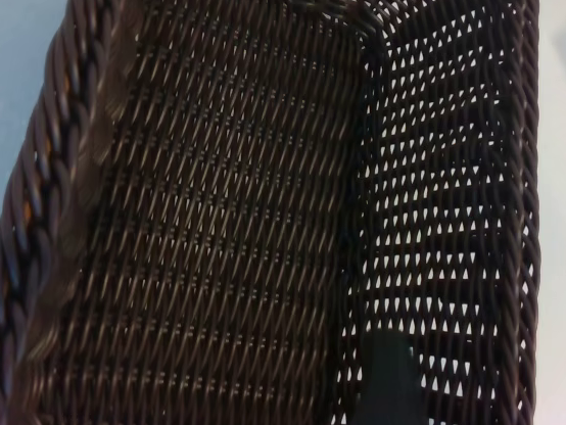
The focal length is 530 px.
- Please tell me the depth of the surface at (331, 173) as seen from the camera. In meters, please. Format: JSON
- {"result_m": 0.290}
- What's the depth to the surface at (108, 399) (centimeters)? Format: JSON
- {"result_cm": 22.4}
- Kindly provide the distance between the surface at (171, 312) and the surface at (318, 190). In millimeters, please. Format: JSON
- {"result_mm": 100}
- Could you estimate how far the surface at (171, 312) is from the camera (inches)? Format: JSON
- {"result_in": 9.4}
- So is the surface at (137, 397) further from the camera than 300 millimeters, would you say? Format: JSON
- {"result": false}
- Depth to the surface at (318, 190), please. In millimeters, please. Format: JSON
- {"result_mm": 285}
